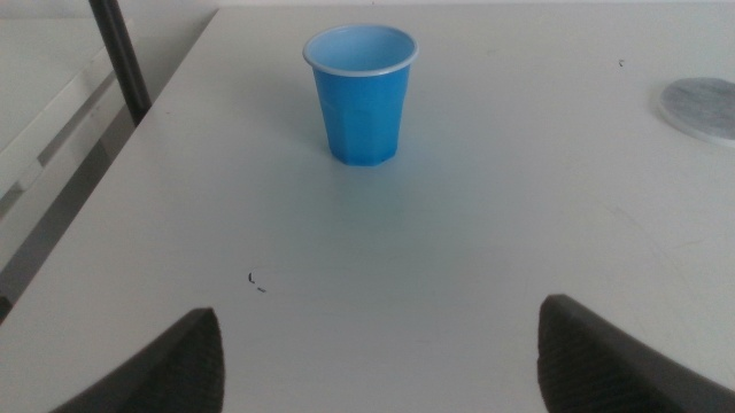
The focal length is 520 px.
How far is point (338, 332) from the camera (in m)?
0.27
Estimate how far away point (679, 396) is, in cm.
7.4
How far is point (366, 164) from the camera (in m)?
0.38
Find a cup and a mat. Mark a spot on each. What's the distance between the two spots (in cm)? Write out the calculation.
Cup: pixel (358, 94), depth ~ 32.6 cm
Mat: pixel (702, 108), depth ~ 40.5 cm
Offset in the image plane ~ 26.5 cm
Depth offset = 40.5 - 32.6 = 7.9 cm
Distance = sqrt(offset in the image plane**2 + depth offset**2) = sqrt(26.5**2 + 7.9**2) = 27.7 cm
